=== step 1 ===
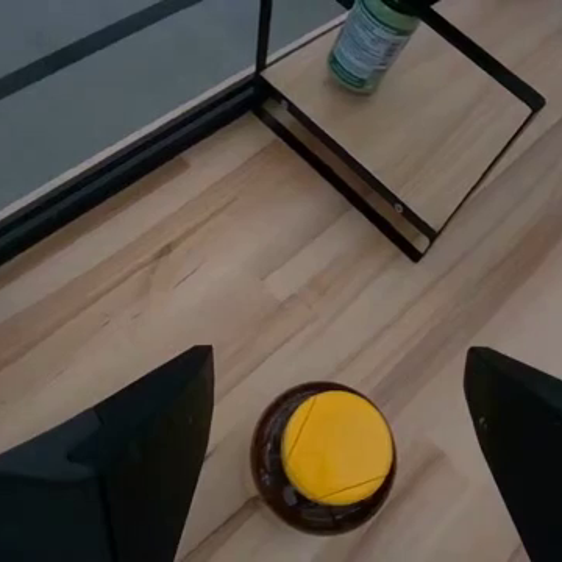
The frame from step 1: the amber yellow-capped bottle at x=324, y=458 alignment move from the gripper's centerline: 0.001 metres to the left, 0.084 metres down.
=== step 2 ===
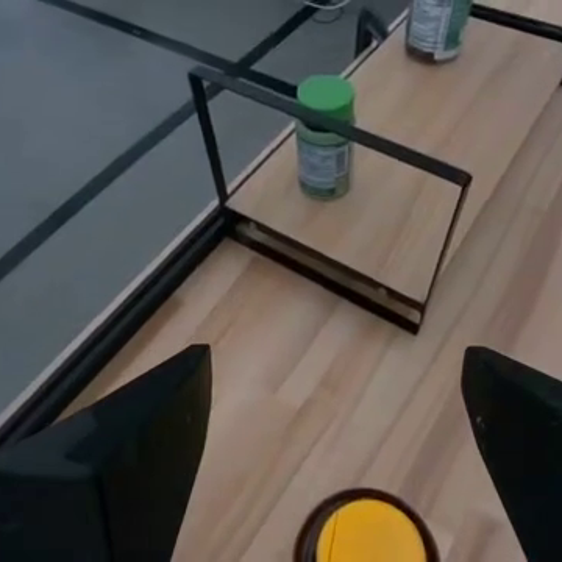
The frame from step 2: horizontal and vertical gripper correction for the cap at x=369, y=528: 0.019 metres to the right, 0.119 metres down.
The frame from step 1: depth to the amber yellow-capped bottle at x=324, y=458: 0.210 metres.
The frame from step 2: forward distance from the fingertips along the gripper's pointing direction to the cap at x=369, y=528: 0.074 metres.
